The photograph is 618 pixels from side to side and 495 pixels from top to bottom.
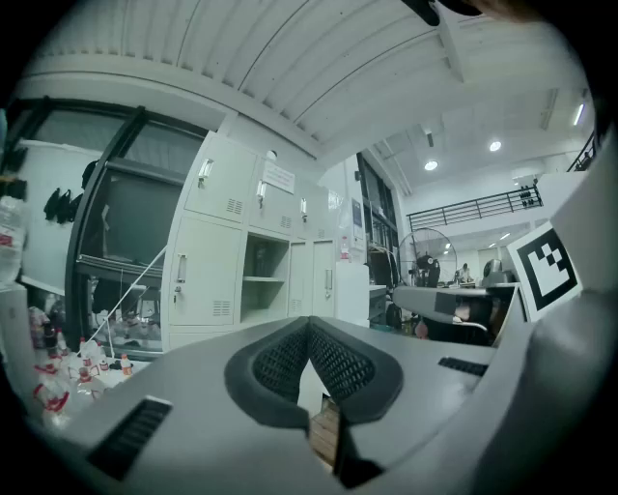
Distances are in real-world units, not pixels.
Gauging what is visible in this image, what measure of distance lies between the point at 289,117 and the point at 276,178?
135.3 cm

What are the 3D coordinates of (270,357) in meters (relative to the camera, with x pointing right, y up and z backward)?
(-0.020, -0.059, -0.065)

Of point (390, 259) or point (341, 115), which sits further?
point (390, 259)

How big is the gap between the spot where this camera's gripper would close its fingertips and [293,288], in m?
0.710

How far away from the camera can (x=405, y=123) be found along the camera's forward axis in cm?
113.1

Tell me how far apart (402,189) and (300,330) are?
844.1 cm

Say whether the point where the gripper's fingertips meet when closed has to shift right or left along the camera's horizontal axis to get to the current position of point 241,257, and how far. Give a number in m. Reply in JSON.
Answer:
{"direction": "left", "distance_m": 0.319}

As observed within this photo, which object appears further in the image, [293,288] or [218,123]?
[218,123]

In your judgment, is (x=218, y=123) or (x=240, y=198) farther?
(x=218, y=123)

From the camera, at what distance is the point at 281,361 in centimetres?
7.2

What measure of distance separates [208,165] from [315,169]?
1.647 metres

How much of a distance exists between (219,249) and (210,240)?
2.31 inches

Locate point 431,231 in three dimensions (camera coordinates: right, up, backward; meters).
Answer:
(1.675, 0.206, -1.651)

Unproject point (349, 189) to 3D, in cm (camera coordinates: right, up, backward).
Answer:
(74.7, 104.9, -255.1)

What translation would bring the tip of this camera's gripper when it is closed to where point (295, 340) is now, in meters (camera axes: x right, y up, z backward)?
(-0.017, -0.010, 0.022)

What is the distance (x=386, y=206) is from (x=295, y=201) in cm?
561.9

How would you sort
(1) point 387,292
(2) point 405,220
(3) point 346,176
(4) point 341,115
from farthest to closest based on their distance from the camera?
1. (2) point 405,220
2. (3) point 346,176
3. (1) point 387,292
4. (4) point 341,115

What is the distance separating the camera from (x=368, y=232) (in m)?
3.564

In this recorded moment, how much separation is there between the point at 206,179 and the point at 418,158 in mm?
7037

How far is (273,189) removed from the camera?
81.5cm

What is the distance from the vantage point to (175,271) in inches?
17.48

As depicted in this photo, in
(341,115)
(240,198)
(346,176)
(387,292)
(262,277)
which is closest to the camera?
(240,198)

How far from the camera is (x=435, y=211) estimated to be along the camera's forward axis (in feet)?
16.917

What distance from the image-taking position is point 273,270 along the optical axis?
96.3cm

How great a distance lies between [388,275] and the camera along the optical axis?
99.63 inches

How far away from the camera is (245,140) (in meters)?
1.219

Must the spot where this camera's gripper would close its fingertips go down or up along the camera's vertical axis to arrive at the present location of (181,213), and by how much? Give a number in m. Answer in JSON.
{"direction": "up", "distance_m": 0.190}
